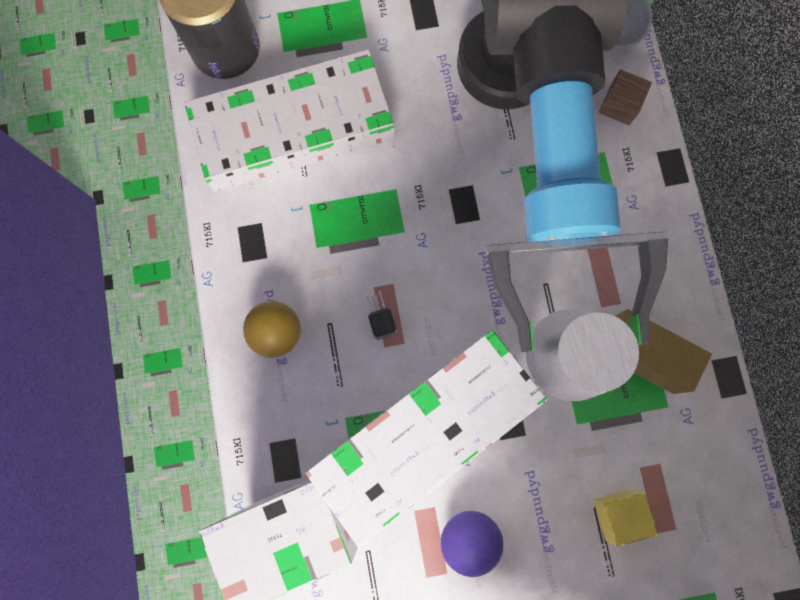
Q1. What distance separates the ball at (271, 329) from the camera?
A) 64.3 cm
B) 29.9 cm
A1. A

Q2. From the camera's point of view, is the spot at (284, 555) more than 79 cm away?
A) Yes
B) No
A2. B

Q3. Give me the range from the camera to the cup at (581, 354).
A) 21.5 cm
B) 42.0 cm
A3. B

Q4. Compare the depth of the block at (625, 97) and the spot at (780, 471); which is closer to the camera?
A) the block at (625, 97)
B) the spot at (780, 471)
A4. A

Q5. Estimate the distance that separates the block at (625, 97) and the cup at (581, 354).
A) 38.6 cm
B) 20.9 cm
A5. A

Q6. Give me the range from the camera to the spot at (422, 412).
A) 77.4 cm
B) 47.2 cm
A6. B

